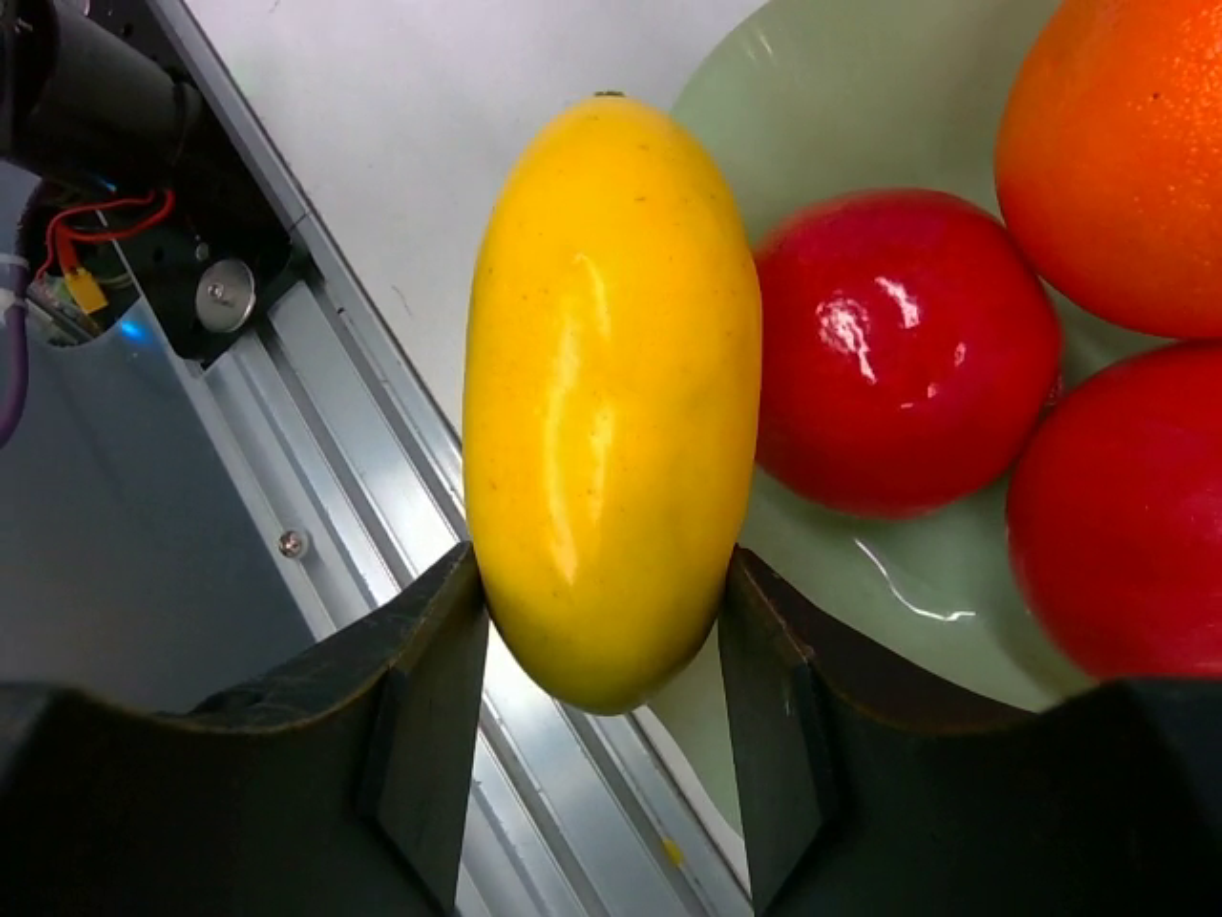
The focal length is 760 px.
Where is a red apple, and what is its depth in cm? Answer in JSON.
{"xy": [913, 333], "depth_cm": 14.8}
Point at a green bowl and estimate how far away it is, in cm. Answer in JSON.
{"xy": [825, 96], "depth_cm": 18.4}
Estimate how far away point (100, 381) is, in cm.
32.2
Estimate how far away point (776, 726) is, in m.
0.09
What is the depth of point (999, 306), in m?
0.15
